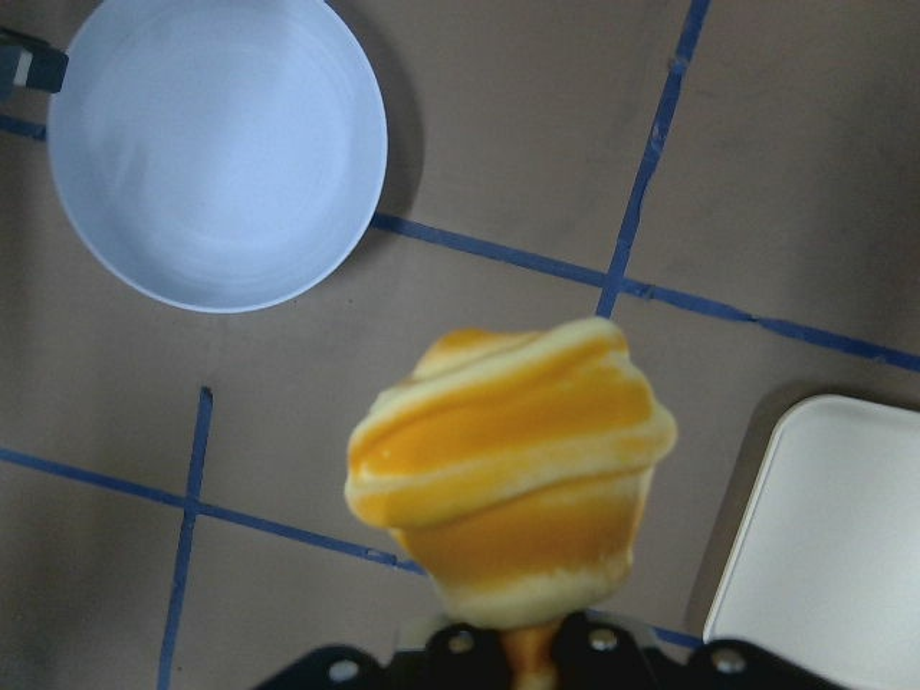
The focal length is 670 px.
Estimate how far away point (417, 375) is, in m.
0.12
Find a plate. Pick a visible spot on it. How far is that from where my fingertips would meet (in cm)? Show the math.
Where the fingertips would meet: at (512, 585), depth ≈ 16.0 cm
Plate: at (219, 125), depth ≈ 41.9 cm
Ahead = object depth − fingertip depth = 41.9 − 16.0 = 25.9 cm
Right of the fingertips ≈ -16.4 cm
Down from the fingertips ≈ -19.5 cm
Straight-line distance = √(ahead² + right² + down²) = √(25.9² + (-16.4)² + (-19.5)²) = 36.3 cm
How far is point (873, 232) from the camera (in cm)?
40.4
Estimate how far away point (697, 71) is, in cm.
38.9
